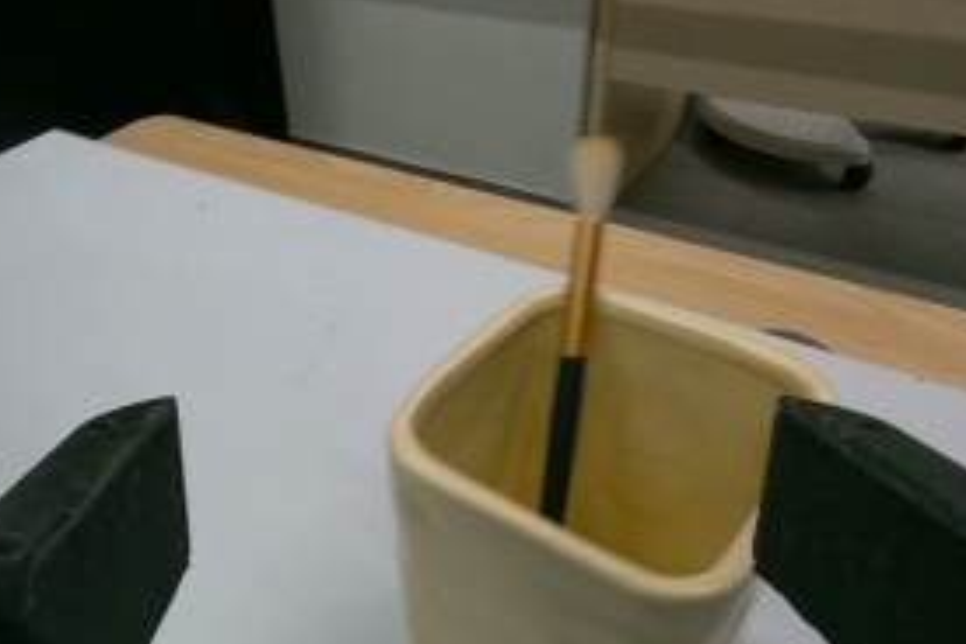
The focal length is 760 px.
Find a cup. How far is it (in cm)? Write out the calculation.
Location: (593, 603)
Edges: (389, 459), (747, 598)
Apparent size = √((747 − 389)² + (598 − 459)²) = 384 px
Physical size ≈ 7.4 cm
Distance = focal length × physical size ÷ apparent size = 760 × 7.4 ÷ 384 = 14.6 cm
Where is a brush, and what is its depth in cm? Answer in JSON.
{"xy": [572, 383], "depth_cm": 19.8}
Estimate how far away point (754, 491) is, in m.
0.196
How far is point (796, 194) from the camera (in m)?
1.591
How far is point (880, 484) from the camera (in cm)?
7.9
